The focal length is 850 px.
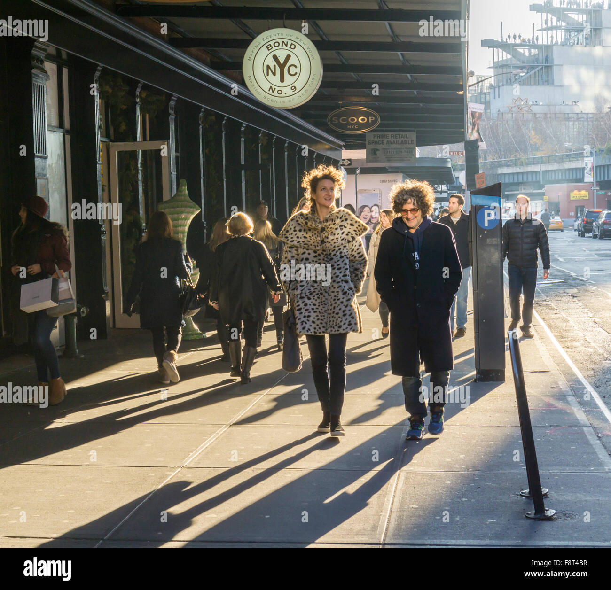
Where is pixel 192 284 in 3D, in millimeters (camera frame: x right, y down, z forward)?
(-1339, -126, 10125)

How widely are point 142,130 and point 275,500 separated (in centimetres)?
949

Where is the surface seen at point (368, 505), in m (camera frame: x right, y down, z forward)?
(0.34, 1.14, 4.61)

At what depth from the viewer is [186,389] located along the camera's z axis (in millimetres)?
8078

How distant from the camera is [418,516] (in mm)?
4406

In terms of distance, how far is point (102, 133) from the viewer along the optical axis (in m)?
11.9

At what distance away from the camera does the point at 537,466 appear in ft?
14.6

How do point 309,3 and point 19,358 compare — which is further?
point 309,3

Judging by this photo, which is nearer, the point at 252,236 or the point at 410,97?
the point at 252,236

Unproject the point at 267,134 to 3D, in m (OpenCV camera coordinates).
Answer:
(-0.88, -3.76, 19.86)

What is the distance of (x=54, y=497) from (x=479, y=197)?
521cm

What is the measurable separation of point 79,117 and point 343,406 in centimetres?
594

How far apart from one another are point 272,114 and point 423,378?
11.0 m

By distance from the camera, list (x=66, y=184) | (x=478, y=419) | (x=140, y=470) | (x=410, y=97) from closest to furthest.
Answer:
1. (x=140, y=470)
2. (x=478, y=419)
3. (x=66, y=184)
4. (x=410, y=97)

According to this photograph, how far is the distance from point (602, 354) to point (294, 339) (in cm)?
535

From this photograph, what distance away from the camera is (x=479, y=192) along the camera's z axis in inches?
334

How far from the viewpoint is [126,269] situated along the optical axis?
12.5 meters

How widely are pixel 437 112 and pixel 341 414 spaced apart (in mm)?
16770

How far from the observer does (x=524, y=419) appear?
4520 millimetres

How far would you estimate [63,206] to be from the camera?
10.7m

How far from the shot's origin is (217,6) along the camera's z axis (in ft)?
34.3

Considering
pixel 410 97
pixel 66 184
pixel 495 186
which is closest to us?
pixel 495 186
